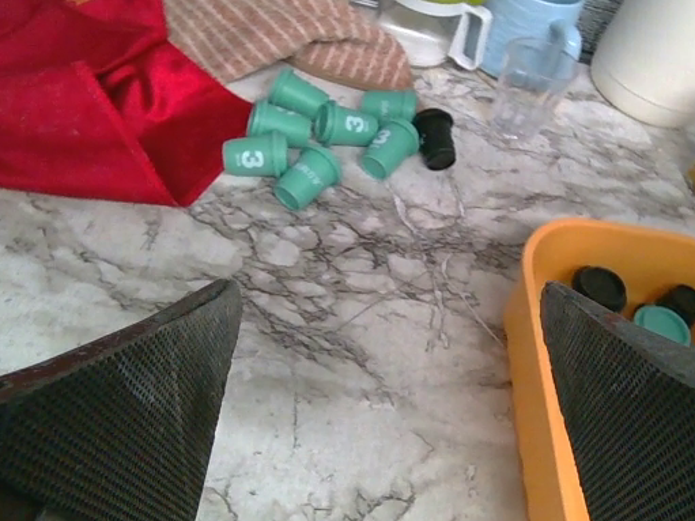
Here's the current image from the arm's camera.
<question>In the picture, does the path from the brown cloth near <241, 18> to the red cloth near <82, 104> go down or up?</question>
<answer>Down</answer>
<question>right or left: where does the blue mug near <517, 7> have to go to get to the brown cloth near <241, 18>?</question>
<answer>Left</answer>
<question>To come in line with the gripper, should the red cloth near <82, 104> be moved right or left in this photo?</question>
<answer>Right</answer>
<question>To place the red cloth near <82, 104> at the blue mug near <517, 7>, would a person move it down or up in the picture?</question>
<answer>Up</answer>
